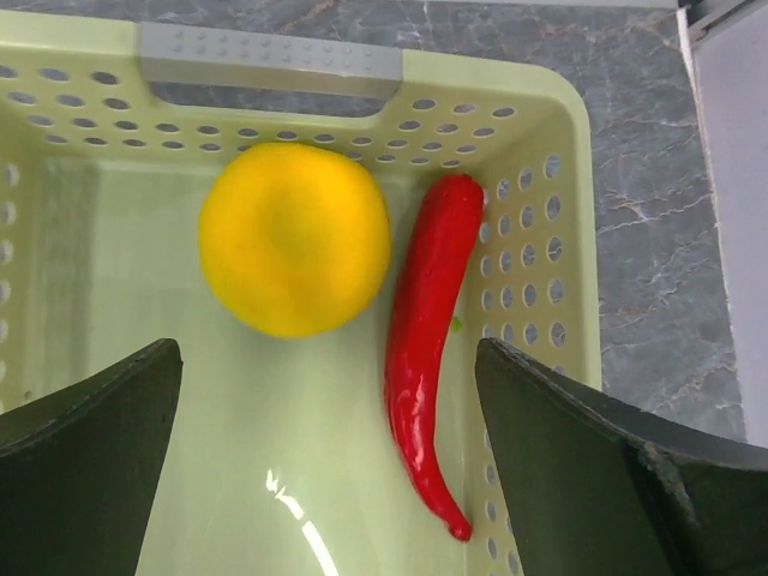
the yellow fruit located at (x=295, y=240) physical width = 2.7 inches
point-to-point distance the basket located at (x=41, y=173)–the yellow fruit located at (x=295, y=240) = 4.6 inches
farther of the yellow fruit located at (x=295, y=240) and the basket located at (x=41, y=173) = the basket
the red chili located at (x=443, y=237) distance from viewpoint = 8.4 inches
